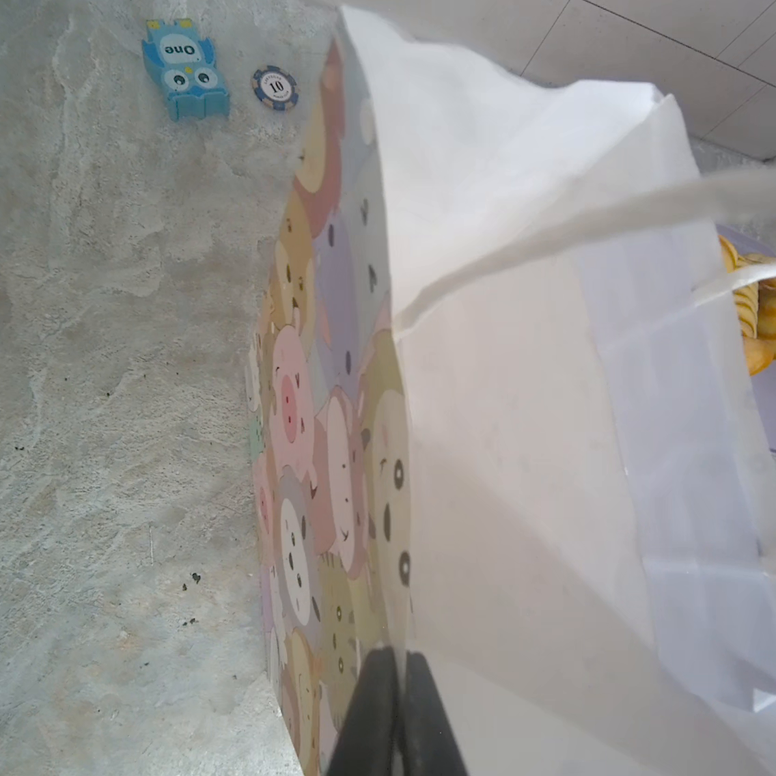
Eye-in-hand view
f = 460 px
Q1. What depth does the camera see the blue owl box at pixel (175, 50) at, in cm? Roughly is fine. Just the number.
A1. 36

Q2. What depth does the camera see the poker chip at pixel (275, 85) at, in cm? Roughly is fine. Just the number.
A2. 40

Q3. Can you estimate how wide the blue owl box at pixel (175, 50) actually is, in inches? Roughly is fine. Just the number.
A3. 2

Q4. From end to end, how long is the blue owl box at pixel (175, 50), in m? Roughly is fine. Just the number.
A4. 0.07

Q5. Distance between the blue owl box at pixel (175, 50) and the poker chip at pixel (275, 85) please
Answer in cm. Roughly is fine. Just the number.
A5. 8

